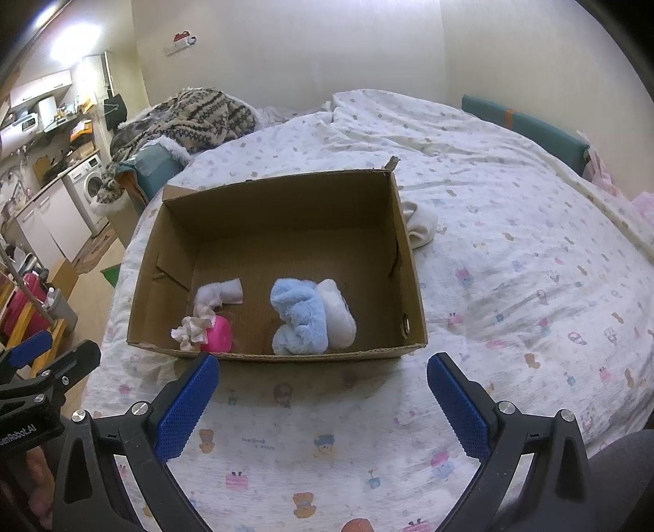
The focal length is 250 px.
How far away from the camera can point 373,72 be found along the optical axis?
3.913 ft

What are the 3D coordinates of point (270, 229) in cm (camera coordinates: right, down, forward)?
(-7.3, -7.3, 32.9)

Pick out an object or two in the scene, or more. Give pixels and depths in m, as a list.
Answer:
- cardboard box (413, 286): 0.200 m
- cartoon-print sheet (531, 286): 0.270 m
- white cloth (421, 225): 0.323 m
- white roll (337, 313): 0.203 m
- light blue plush (298, 315): 0.202 m

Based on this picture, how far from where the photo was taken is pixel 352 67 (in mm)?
1168

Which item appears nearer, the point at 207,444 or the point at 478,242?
the point at 207,444

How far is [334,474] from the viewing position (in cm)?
17.1

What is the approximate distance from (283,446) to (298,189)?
0.26m

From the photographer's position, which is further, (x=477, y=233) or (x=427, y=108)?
(x=427, y=108)

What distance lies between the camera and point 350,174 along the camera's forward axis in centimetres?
24.3

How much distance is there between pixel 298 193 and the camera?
0.884 feet

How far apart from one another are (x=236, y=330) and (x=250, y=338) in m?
0.02

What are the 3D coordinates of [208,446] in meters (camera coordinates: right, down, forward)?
(-0.118, 0.165, 0.195)

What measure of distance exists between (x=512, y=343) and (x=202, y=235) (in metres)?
0.43

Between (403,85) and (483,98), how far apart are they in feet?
1.96

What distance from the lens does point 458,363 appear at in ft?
0.77

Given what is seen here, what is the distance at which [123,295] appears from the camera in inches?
12.89

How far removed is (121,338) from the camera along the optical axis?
28.0 centimetres

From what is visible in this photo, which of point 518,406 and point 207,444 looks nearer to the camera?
point 518,406
